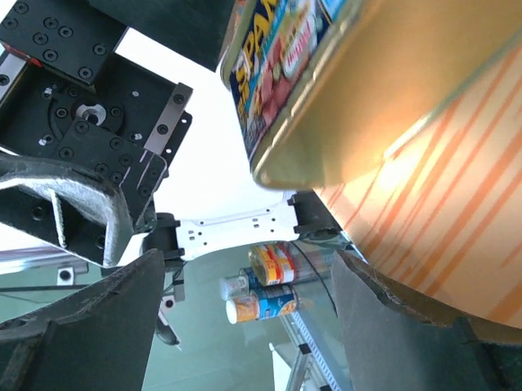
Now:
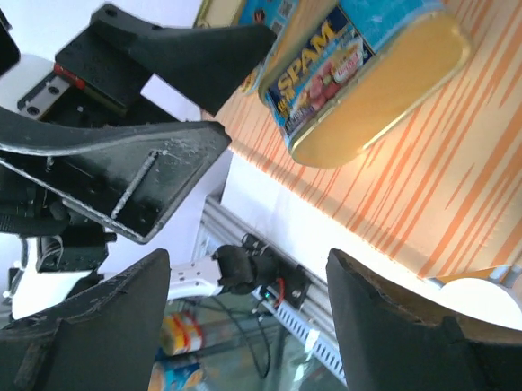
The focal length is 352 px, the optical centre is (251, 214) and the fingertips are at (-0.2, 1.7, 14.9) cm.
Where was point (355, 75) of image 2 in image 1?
[308, 65]
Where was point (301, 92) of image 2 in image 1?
[254, 91]
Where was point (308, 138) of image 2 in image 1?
[266, 165]
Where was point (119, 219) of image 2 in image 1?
[69, 247]
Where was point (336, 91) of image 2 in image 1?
[288, 93]
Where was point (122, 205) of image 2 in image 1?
[62, 236]
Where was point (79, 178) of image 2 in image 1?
[22, 202]
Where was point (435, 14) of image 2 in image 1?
out of view
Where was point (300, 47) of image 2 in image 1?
[252, 12]
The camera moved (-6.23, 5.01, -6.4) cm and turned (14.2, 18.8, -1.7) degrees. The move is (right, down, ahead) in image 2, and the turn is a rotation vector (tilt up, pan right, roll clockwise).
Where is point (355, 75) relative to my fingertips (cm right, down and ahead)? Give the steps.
Match in image 1: (308, 65)
Lens distortion: small
Corrected for the turn = (308, 65) rotated by (-14.2, -18.8, 1.7) degrees = (194, 160)
Disparity in x = 194 - 355 = -161 px
Pixels from centre = 194 - 251 = -57 px
Depth = (focal length * move right - pixels from centre * move ahead) / disparity = (352 * (-6.23) - (-57) * (-6.4)) / (-161) = (-2192.96 - 364.8) / (-161) = -2557.76 / (-161) = 15.9 cm
Right of the camera = (x - centre x) * depth / focal length = (355 - 251) * 15.9 / 352 = 4.7 cm
Down from the camera = (y - centre y) * depth / focal length = (75 - 214) * 15.9 / 352 = -6.3 cm
From the fingertips = (right, down, depth) - fingertips = (4.7, -6.3, 15.9) - (-0.2, 1.7, 14.9) = (4.9, -8.0, 1.0) cm
If I closed now, would that point be between the fingertips? no
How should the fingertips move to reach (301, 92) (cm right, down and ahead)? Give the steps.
Match in image 1: (254, 91)
Lens distortion: small
Corrected for the turn = (254, 91) rotated by (-14.2, -18.8, 1.7) degrees = (140, 178)
Disparity in x = 140 - 301 = -161 px
Pixels from centre = 140 - 251 = -111 px
Depth = (focal length * move right - pixels from centre * move ahead) / disparity = (352 * (-6.23) - (-111) * (-6.4)) / (-161) = (-2192.96 - 710.4) / (-161) = -2903.36 / (-161) = 18.0 cm
Right of the camera = (x - centre x) * depth / focal length = (301 - 251) * 18.0 / 352 = 2.6 cm
Down from the camera = (y - centre y) * depth / focal length = (92 - 214) * 18.0 / 352 = -6.2 cm
From the fingertips = (right, down, depth) - fingertips = (2.6, -6.2, 18.0) - (-0.2, 1.7, 14.9) = (2.8, -7.9, 3.1) cm
If I closed now, would that point be between the fingertips? no
